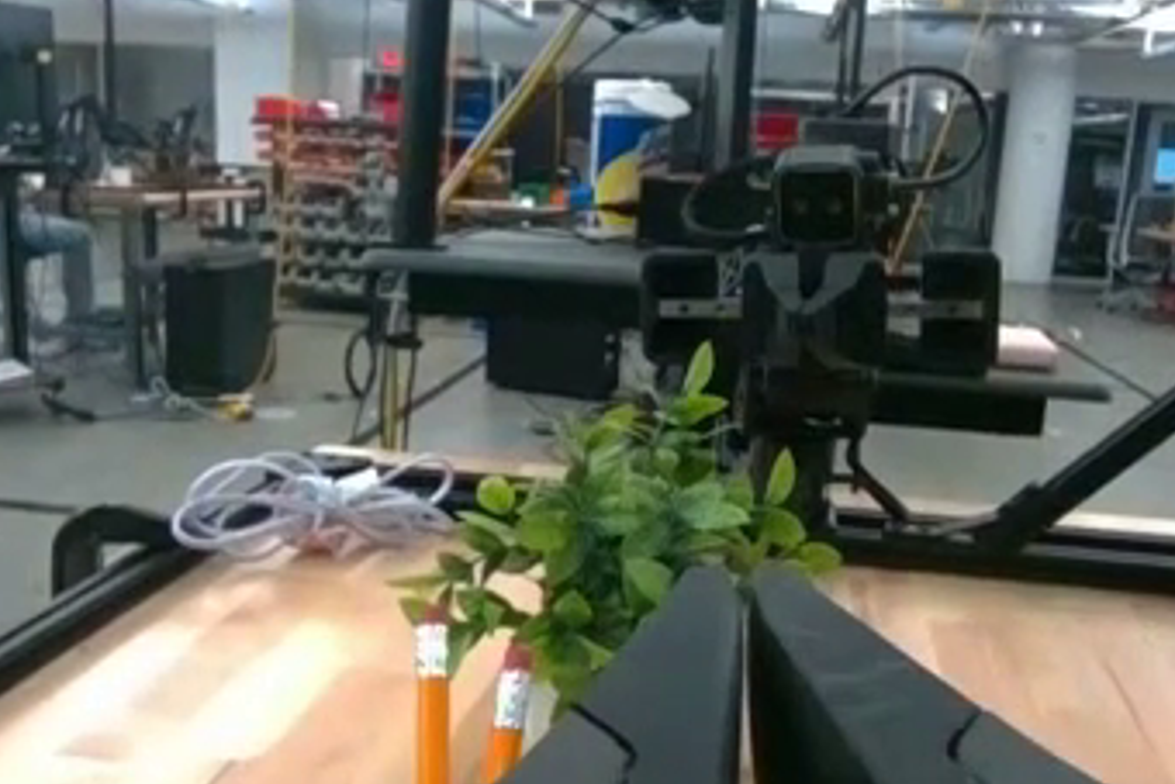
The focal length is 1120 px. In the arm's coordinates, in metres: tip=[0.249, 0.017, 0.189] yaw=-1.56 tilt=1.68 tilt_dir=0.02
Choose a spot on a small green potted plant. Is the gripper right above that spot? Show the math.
Small green potted plant: pixel (599, 533)
Going straight down, the gripper lands: below the picture
Gap right in the picture: about -0.024 m
Gap up in the picture: about 0.323 m
Picture right, in the arm's axes = (cos(yaw), sin(yaw)) = (cos(-1.56), sin(-1.56)) = (0.011, -1.000)
Picture up, in the arm's axes = (-sin(yaw), cos(yaw)) = (1.000, 0.011)
Move = gap right * picture right + gap up * picture up = -0.024 * (0.011, -1.000) + 0.323 * (1.000, 0.011) = (0.323, 0.028) m
Target = tip + move = (0.249, 0.017) + (0.323, 0.028) = (0.572, 0.045) m
Distance to move = sqrt(0.323^2 + 0.028^2) = 0.324 m
Lined up (within 0.02 m)? 0.324 >= 0.02, so no
